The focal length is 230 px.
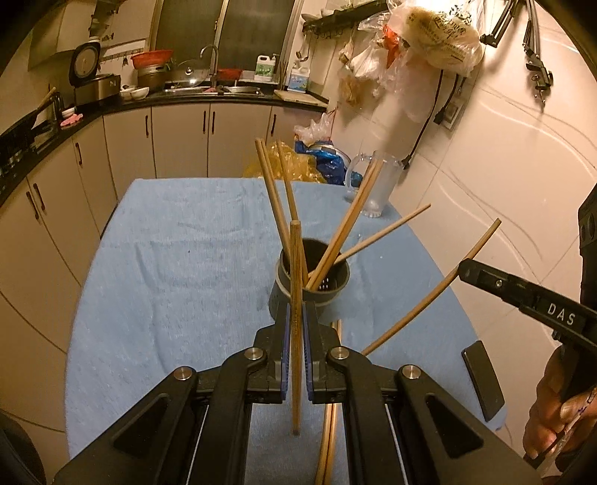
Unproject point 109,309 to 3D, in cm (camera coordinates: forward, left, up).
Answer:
(23.3, 26.3, -8.4)

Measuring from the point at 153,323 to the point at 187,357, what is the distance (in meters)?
0.066

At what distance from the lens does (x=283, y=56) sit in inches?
52.02

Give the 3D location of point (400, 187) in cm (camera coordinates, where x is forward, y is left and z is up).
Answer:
(74.0, -36.9, 21.9)

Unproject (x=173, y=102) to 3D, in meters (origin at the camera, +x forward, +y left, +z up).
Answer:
(0.966, 0.704, 0.832)

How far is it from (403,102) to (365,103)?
15.41 inches

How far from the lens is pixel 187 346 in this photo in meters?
0.241

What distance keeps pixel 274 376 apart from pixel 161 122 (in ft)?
4.798

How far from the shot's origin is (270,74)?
1396mm

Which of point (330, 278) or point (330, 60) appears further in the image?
point (330, 60)

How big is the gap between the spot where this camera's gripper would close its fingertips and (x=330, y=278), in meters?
0.159

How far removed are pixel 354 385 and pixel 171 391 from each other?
0.058m

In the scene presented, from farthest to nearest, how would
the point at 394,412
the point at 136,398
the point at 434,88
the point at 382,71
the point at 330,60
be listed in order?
the point at 330,60 → the point at 382,71 → the point at 434,88 → the point at 136,398 → the point at 394,412

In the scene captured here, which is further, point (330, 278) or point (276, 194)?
point (330, 278)

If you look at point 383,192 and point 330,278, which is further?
point 383,192

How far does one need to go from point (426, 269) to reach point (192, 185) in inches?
21.98

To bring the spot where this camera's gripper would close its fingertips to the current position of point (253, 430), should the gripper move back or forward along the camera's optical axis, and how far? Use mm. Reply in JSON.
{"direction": "forward", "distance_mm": 58}

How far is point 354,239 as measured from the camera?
0.458 m

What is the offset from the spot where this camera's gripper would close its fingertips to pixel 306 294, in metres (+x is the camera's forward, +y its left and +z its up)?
(0.103, -0.010, -0.012)

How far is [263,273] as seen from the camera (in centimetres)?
35.1

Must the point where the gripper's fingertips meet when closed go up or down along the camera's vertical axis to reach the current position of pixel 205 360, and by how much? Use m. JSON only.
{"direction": "down", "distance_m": 0.097}

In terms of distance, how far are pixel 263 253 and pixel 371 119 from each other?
32.61 inches

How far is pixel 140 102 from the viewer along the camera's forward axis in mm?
883

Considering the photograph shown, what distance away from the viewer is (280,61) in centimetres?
134.6

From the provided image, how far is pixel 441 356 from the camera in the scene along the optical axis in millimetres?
300

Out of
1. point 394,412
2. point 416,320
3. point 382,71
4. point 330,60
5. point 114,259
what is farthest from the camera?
point 330,60

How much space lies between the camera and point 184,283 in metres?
0.301
